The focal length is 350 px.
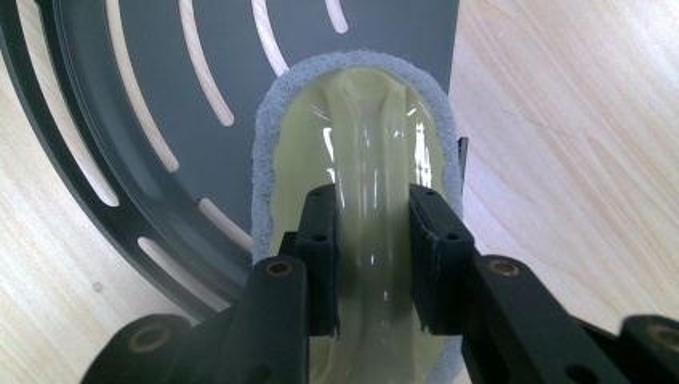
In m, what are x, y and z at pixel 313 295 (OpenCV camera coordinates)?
(-0.006, 0.023, 0.079)

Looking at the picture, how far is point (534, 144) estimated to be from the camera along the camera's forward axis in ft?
0.65

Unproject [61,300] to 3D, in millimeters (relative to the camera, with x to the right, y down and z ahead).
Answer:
(-160, 62, 199)

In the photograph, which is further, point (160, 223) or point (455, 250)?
point (160, 223)

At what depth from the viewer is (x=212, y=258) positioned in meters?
0.20

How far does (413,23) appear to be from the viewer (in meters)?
0.19

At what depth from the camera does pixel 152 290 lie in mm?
199

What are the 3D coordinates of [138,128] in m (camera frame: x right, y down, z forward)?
(-0.111, -0.036, 0.193)

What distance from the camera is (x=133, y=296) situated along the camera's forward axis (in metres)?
0.20

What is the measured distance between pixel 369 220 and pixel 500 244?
0.14 m

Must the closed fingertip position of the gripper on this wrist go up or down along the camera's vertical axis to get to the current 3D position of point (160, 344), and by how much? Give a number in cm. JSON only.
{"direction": "down", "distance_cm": 1.7}

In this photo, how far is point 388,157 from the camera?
0.307 ft

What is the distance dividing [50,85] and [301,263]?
20.8 cm

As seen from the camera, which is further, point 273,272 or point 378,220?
point 378,220

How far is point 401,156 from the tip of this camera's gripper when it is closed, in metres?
0.03

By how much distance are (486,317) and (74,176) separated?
18.1 centimetres

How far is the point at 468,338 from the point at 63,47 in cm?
23.9

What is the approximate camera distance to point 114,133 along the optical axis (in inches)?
7.57

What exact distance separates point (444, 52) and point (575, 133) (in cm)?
8.9

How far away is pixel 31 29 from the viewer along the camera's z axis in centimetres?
19.1

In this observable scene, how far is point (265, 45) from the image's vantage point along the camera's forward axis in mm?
192

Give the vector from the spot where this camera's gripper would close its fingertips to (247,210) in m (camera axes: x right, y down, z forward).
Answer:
(-0.060, 0.002, 0.084)

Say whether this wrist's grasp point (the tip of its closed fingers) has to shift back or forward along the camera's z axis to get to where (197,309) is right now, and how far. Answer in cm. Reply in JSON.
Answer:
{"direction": "forward", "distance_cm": 5.3}

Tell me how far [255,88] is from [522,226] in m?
0.17

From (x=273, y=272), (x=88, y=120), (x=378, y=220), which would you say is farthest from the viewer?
(x=88, y=120)

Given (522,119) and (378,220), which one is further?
(522,119)

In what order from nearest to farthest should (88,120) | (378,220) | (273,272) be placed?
(273,272)
(378,220)
(88,120)
